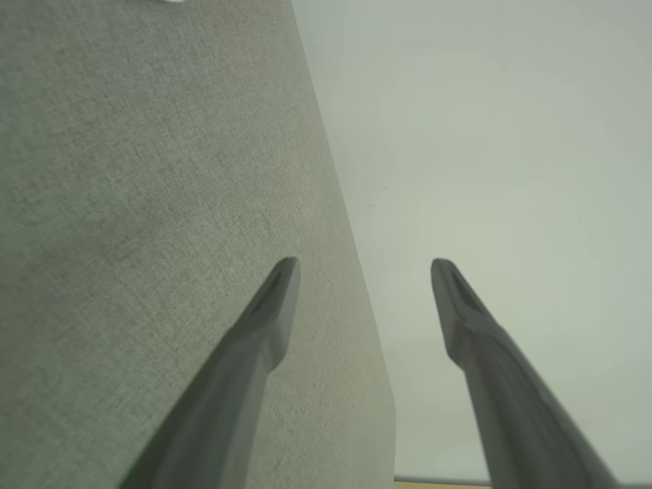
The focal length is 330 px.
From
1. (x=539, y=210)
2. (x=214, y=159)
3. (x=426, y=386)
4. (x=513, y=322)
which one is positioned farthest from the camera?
(x=426, y=386)

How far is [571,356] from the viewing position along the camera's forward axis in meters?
0.75

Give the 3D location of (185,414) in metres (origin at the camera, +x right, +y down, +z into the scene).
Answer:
(-0.026, 0.031, 0.060)

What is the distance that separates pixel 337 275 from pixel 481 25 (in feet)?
1.48

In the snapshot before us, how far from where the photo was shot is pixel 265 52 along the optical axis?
0.27 m

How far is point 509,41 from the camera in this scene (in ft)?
1.62

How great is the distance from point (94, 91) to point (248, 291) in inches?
4.94

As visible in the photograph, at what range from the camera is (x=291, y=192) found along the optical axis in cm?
27.8

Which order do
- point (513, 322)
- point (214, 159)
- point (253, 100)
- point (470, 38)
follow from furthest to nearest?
point (513, 322) > point (470, 38) > point (253, 100) > point (214, 159)

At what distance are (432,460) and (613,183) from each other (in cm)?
116.6

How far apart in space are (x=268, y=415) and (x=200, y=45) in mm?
232

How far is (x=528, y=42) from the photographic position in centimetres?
48.8

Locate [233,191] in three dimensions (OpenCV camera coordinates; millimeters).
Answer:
(-56, -32, 205)

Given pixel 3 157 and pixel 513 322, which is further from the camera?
pixel 513 322

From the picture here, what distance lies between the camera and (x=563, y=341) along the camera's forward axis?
0.73m

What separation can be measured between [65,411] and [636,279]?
0.93m

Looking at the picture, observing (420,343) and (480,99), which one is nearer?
(480,99)

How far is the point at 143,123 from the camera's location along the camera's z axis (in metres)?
0.15

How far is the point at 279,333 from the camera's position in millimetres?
84

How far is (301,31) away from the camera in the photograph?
545 millimetres

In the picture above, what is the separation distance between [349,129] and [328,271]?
1.195ft

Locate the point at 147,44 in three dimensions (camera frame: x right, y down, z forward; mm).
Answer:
(-82, -93, 159)
